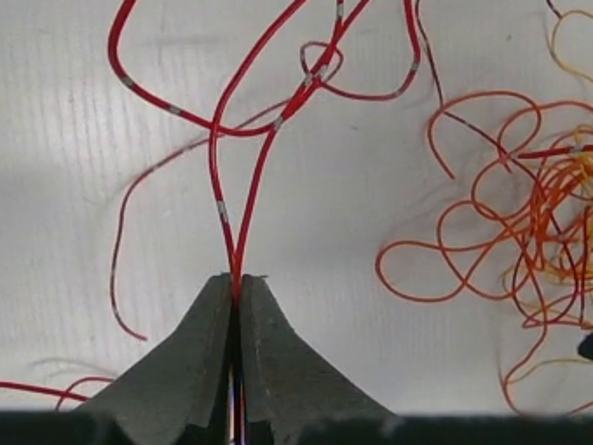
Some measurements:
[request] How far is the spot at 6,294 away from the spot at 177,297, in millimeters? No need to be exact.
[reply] Estimated: 69 mm.
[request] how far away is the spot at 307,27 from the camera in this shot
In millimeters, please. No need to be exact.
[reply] It's 294 mm away.
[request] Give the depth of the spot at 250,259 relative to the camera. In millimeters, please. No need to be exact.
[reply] Maybe 297 mm.
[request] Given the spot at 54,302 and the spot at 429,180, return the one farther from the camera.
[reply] Probably the spot at 429,180.
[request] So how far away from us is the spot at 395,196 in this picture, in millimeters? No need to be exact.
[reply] That's 325 mm.
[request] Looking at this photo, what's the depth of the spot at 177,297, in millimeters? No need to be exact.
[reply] The depth is 284 mm.
